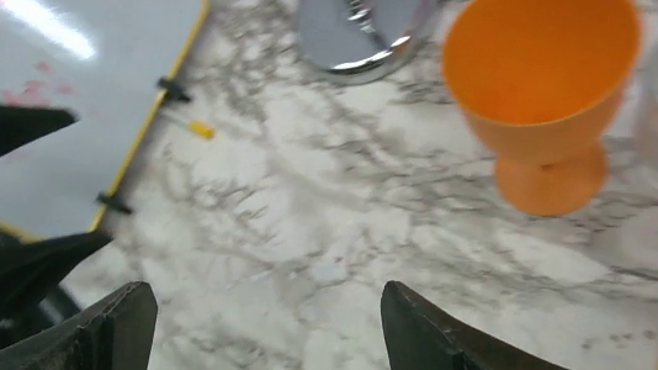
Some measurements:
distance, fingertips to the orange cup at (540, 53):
22.2 centimeters
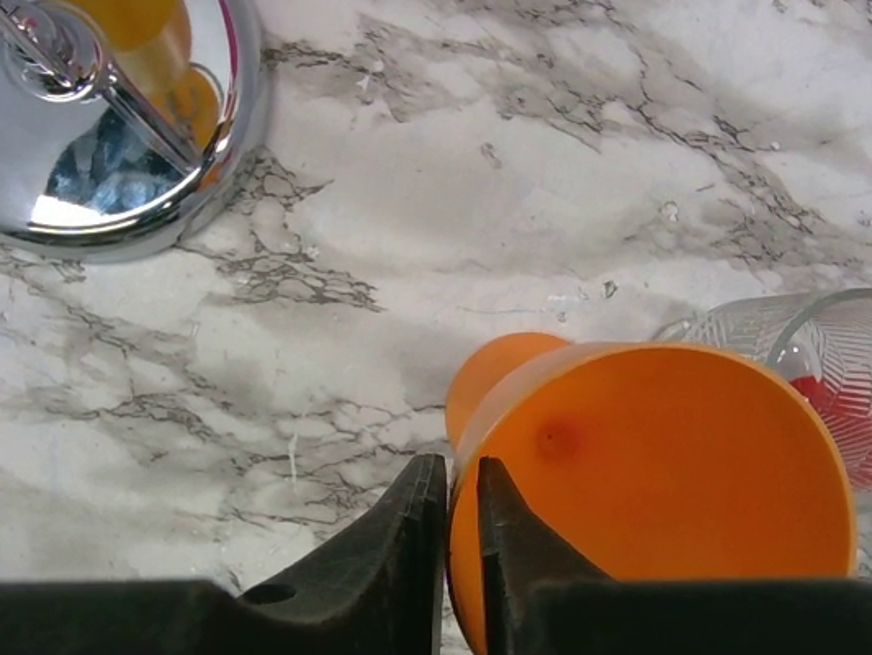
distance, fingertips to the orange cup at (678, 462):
6.7 centimeters
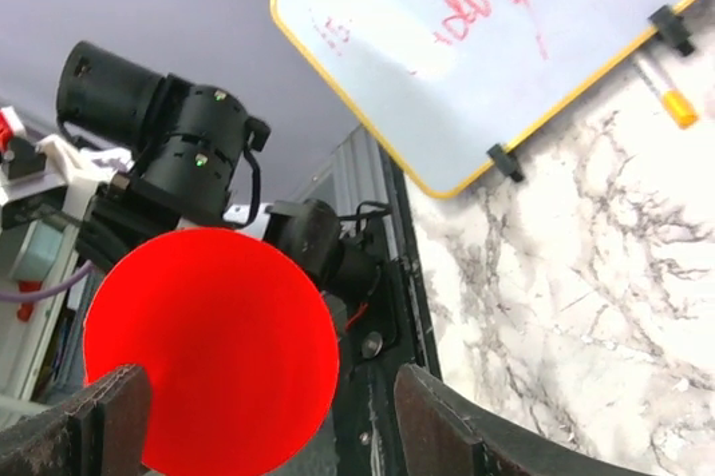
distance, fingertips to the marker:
41.1 centimeters
